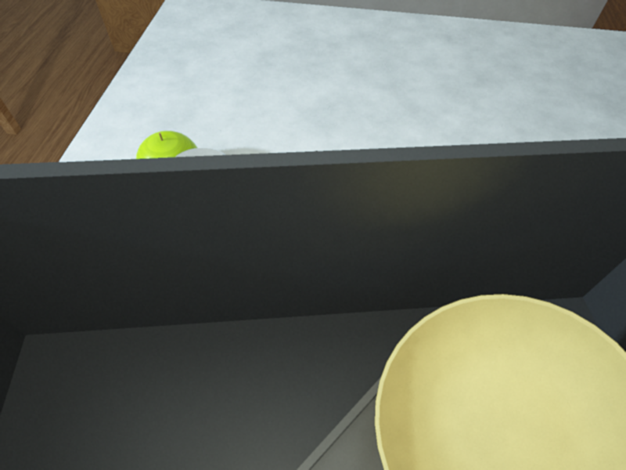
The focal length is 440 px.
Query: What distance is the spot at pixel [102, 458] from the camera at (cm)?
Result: From the lens, the spot at pixel [102, 458] is about 36.9cm away.
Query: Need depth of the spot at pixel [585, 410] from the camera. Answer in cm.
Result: In camera coordinates, the spot at pixel [585, 410] has a depth of 29.9cm.
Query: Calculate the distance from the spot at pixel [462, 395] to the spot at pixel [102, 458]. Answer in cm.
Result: The estimated distance from the spot at pixel [102, 458] to the spot at pixel [462, 395] is 30.2cm.
